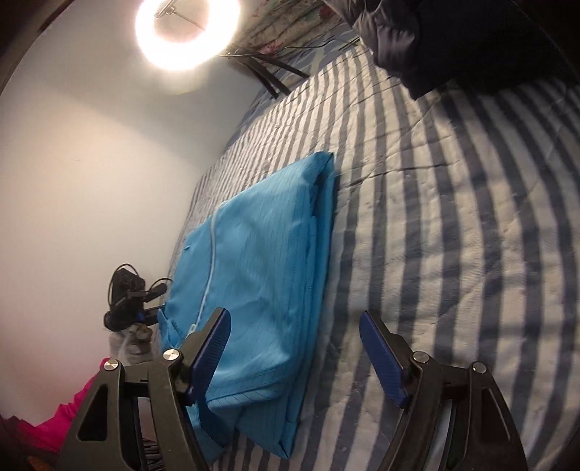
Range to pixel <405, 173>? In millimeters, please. Approximately 140 millimeters
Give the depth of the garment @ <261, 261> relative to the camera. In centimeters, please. Approximately 17.6 centimeters
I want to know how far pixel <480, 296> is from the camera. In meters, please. Approximately 0.080 meters
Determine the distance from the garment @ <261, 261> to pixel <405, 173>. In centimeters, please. Approximately 12.9 centimeters
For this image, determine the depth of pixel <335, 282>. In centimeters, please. Approximately 15.4 centimeters
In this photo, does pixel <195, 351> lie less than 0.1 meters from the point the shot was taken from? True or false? True
